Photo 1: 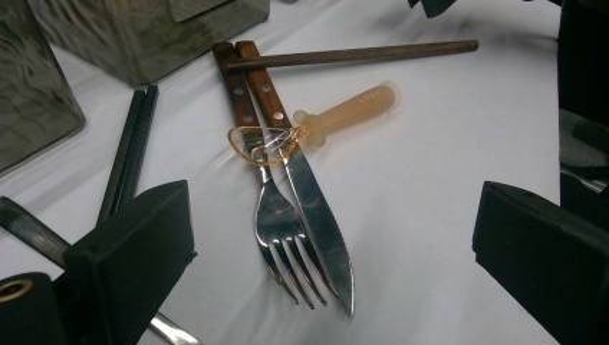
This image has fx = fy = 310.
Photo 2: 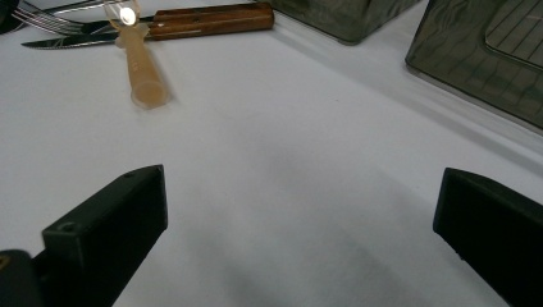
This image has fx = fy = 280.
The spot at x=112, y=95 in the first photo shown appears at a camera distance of 19.7 centimetres.
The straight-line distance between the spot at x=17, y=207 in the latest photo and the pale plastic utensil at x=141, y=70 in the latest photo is 9.7 centimetres.
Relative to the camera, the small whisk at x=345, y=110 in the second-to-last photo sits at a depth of 19.8 centimetres.
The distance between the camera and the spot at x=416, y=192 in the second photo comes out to 13.4 centimetres.
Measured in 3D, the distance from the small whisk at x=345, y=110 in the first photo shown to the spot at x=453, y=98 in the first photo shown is 11.0 centimetres.
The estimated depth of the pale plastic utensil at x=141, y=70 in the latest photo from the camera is 17.3 centimetres.
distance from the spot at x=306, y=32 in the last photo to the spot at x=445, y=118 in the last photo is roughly 12.2 centimetres
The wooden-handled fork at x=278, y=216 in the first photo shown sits 15.5 centimetres from the camera.
